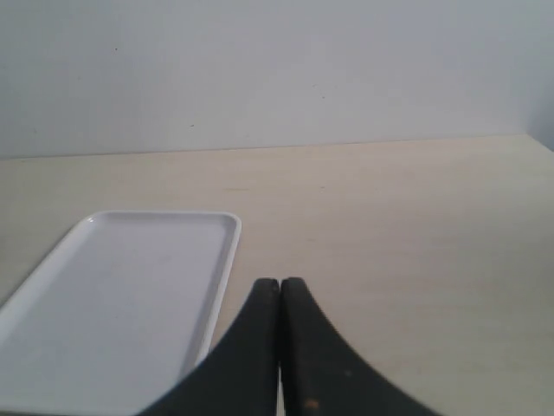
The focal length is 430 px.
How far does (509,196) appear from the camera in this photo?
53.9 cm

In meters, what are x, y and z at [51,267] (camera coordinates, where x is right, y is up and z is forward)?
(-0.229, -0.077, 0.439)

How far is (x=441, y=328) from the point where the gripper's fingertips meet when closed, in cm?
28.7

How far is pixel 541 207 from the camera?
0.513 m

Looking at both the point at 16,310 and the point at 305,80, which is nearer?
the point at 16,310

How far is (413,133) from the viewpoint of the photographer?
68.6cm

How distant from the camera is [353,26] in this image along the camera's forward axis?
591mm

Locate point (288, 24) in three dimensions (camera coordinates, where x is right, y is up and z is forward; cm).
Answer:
(1.8, 22.8, 58.7)

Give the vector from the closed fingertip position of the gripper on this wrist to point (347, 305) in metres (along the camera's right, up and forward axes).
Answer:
(0.063, -0.069, 0.264)

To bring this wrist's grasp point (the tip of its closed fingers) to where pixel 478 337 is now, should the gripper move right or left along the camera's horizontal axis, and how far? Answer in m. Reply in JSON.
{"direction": "right", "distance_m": 0.163}

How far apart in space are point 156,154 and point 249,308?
2.047 feet

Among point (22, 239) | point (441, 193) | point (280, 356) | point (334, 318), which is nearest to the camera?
point (280, 356)

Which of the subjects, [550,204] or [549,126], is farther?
[549,126]

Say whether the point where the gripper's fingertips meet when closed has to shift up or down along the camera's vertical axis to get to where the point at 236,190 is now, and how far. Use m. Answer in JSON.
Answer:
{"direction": "up", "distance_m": 0.035}

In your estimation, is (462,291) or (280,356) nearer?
(280,356)

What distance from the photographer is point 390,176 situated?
0.594 meters

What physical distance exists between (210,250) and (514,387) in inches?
11.66

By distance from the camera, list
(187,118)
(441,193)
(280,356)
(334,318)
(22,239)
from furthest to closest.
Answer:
(187,118) → (441,193) → (22,239) → (334,318) → (280,356)

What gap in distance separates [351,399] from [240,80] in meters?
0.600

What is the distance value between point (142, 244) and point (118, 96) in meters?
0.275

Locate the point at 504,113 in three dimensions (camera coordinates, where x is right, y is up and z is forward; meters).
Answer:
(0.356, 0.121, 0.672)

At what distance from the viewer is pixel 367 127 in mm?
678

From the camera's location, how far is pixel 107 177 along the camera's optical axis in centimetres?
62.2

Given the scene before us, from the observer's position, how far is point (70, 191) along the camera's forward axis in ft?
1.932

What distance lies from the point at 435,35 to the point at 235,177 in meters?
0.344

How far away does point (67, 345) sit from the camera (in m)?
0.356

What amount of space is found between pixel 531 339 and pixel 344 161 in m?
0.352
